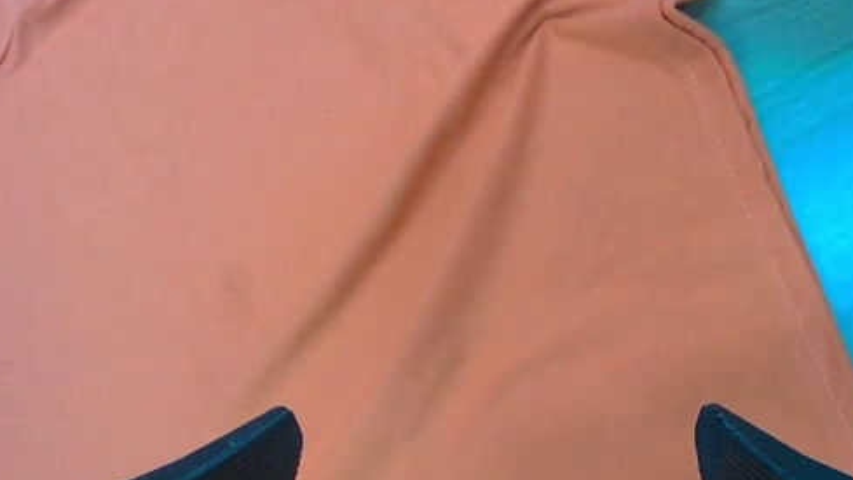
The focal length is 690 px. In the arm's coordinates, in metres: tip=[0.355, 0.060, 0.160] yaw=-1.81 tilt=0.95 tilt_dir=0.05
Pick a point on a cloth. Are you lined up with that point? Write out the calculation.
Cloth: pixel (417, 180)
Spot straight below the gripper: (637, 386)
Offset right in the image: about -0.099 m
Offset up in the image: about 0.094 m
Image right, in the arm's axes = (cos(yaw), sin(yaw)) = (cos(-1.81), sin(-1.81)) = (-0.237, -0.972)
Image up, in the arm's axes = (-sin(yaw), cos(yaw)) = (0.972, -0.237)
Move = offset right * image right + offset up * image up = -0.099 * (-0.237, -0.972) + 0.094 * (0.972, -0.237) = (0.115, 0.074) m
Goal = tip + move = (0.355, 0.060) + (0.115, 0.074) = (0.470, 0.134) m
Length of the move = sqrt(0.115^2 + 0.074^2) = 0.137 m
Lined up (within 0.02 m)? 0.137 >= 0.02, so no
